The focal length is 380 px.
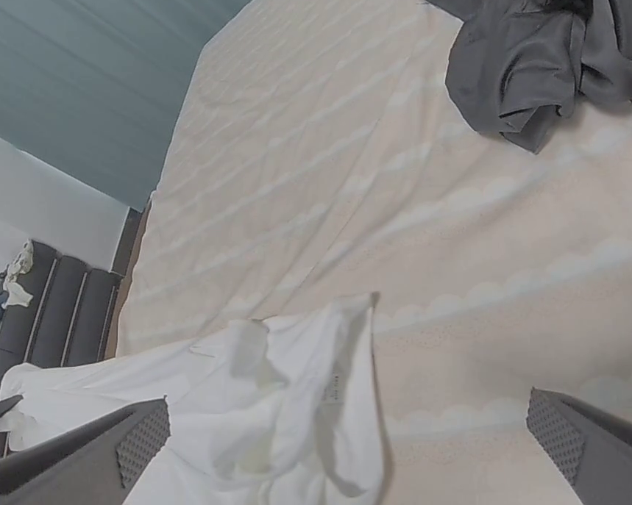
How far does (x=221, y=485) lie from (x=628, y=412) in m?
0.309

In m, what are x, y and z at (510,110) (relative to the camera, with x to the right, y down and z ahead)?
(0.126, -0.090, 0.216)

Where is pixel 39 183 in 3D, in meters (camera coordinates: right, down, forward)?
(-1.579, -0.357, 1.869)

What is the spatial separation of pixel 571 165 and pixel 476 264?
9.7cm

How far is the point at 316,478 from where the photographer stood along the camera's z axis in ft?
0.829

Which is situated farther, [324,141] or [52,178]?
[52,178]

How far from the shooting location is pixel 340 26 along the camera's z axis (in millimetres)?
544

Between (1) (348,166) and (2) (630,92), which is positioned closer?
(2) (630,92)

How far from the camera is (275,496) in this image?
268 mm

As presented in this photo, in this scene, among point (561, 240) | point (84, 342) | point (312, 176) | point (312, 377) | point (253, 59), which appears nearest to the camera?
point (561, 240)

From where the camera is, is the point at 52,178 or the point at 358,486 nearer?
the point at 358,486

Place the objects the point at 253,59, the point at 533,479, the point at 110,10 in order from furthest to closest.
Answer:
the point at 110,10 → the point at 253,59 → the point at 533,479

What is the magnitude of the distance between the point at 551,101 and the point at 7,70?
7.225ft

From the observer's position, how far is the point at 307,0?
2.329 feet

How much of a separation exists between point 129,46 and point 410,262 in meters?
1.752

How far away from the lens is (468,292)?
249 millimetres

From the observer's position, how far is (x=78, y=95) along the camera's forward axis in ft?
5.363

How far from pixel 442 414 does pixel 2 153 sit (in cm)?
244.4

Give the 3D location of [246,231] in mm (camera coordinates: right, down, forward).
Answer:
(-90, -26, 483)

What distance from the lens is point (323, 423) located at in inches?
10.65

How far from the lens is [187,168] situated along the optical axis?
29.47 inches

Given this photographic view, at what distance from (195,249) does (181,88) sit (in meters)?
1.443

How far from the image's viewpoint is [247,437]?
1.009 feet
